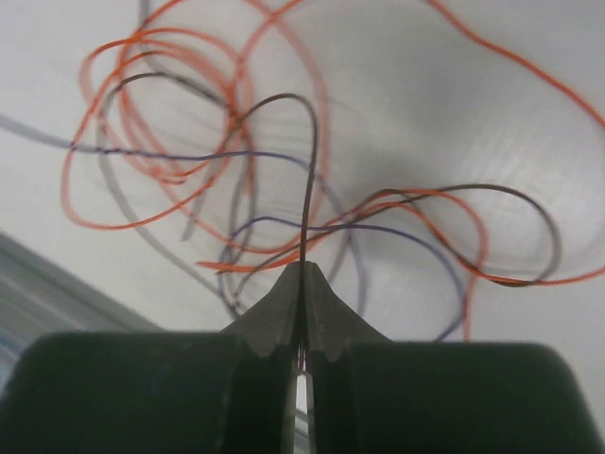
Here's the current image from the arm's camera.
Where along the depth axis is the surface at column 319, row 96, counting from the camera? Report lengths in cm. From the lens, the surface at column 319, row 96 is about 17.7 cm away.
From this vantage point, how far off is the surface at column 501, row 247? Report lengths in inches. From the viewpoint of this photo, the surface at column 501, row 247 is 6.7 in away.
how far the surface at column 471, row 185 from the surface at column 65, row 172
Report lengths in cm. Measured point to point, the surface at column 471, row 185 and the surface at column 65, row 172 are 24.6 cm apart.
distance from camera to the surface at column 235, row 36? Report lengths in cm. In this image, the depth of the surface at column 235, row 36 is roughly 18.2 cm.
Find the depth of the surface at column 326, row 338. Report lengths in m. The depth of the surface at column 326, row 338 is 0.076 m.
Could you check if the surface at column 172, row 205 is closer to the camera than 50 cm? yes
